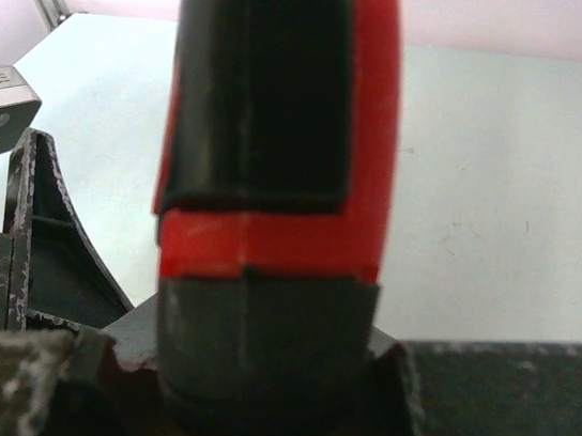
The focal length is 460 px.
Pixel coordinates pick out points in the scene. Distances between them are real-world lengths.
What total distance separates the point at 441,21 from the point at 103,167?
0.403 metres

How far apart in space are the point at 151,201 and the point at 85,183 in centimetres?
7.9

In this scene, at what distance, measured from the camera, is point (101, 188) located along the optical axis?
427 mm

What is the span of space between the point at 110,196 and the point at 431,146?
304mm

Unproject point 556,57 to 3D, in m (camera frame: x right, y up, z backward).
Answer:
(0.286, 0.175, -0.521)

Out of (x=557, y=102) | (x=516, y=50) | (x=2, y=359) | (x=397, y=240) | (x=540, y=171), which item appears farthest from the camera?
(x=516, y=50)

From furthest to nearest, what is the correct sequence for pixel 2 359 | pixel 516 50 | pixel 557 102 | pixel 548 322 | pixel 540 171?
1. pixel 516 50
2. pixel 557 102
3. pixel 540 171
4. pixel 548 322
5. pixel 2 359

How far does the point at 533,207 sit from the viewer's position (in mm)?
389

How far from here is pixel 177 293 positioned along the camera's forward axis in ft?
0.155

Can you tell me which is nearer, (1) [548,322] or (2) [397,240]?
(1) [548,322]

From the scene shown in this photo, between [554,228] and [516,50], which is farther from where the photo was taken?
[516,50]

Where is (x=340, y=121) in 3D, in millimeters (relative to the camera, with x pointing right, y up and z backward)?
(5, 10, -46)

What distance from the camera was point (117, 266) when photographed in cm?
37.0

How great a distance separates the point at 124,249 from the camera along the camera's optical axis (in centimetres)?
38.0

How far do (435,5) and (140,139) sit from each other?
0.354m

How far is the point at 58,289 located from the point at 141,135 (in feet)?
1.131

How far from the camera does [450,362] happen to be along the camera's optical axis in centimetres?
3.7

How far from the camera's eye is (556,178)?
15.96 inches

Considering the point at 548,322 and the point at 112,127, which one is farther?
the point at 112,127

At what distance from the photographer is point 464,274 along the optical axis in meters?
0.353

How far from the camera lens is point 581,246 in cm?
36.3

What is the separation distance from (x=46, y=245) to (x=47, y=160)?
0.108ft

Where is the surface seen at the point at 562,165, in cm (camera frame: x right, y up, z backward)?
(23.1, 4.6, -41.6)
